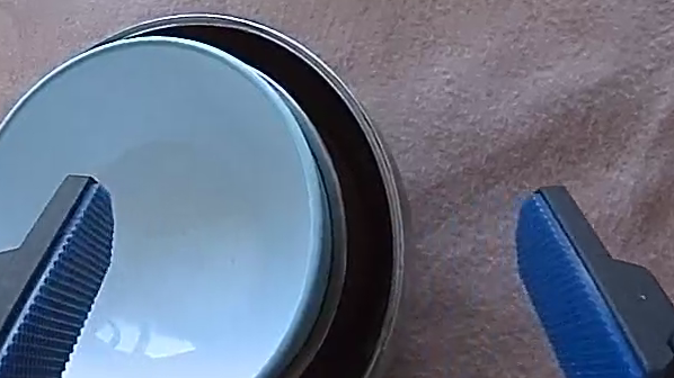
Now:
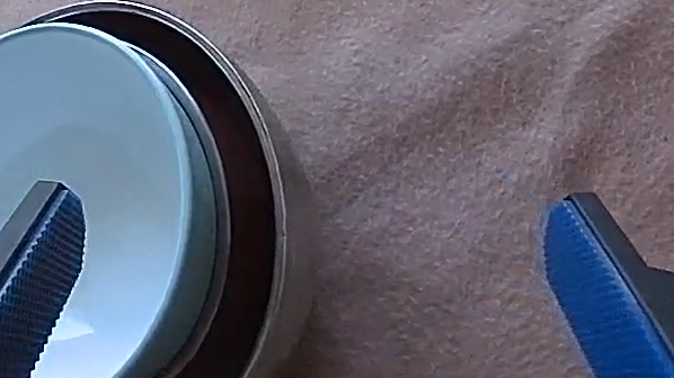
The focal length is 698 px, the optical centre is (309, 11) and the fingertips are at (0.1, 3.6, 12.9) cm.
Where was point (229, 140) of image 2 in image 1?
[346, 166]
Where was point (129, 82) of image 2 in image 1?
[252, 104]
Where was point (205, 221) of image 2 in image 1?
[326, 247]
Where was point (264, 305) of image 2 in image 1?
[377, 333]
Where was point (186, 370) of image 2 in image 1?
out of view
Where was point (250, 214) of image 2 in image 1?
[367, 242]
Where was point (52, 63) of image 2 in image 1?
[168, 77]
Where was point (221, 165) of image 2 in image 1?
[339, 192]
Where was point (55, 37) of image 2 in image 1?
[174, 51]
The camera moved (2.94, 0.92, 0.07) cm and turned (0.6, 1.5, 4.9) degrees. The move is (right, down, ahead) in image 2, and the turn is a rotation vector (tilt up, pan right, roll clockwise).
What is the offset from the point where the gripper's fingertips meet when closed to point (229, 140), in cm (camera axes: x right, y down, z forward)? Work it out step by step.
Same point in image 1: (346, 166)
Lens distortion: small
With the camera's turn undone = (346, 166) rotated by (-0.6, -1.5, -4.9) degrees = (341, 171)
Shift in x = 341 - 229 = 112 px
Pixels from centre = 341 - 309 = 32 px
Depth = (focal length × move right - pixels from centre × move ahead) / shift = (698 × 2.94 - 32 × 0.07) / 112 = (2052.12 - 2.24) / 112 = 2049.88 / 112 = 18.3 cm
Right of the camera = (x - centre x) × depth / focal length = (229 - 309) × 18.3 / 698 = -2.1 cm
Down from the camera = (y - centre y) × depth / focal length = (140 - 11) × 18.3 / 698 = 3.4 cm
Offset = (right, down, depth) - fingertips = (-2.1, 3.4, 18.3) - (0.1, 3.6, 12.9) = (-2.2, -0.2, 5.4) cm
Between the fingers? no
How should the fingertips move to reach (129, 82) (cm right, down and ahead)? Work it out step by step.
Same point in image 1: (252, 104)
Lens distortion: small
With the camera's turn undone = (252, 104) rotated by (-0.6, -1.5, -4.9) degrees = (242, 117)
Shift in x = 242 - 129 = 113 px
Pixels from centre = 242 - 309 = -67 px
Depth = (focal length × move right - pixels from centre × move ahead) / shift = (698 × 2.94 - (-67) × 0.07) / 113 = (2052.12 - (-4.69)) / 113 = 2056.81 / 113 = 18.2 cm
Right of the camera = (x - centre x) × depth / focal length = (129 - 309) × 18.2 / 698 = -4.7 cm
Down from the camera = (y - centre y) × depth / focal length = (82 - 11) × 18.2 / 698 = 1.9 cm
Offset = (right, down, depth) - fingertips = (-4.7, 1.9, 18.2) - (0.1, 3.6, 12.9) = (-4.8, -1.7, 5.3) cm
Between the fingers? no
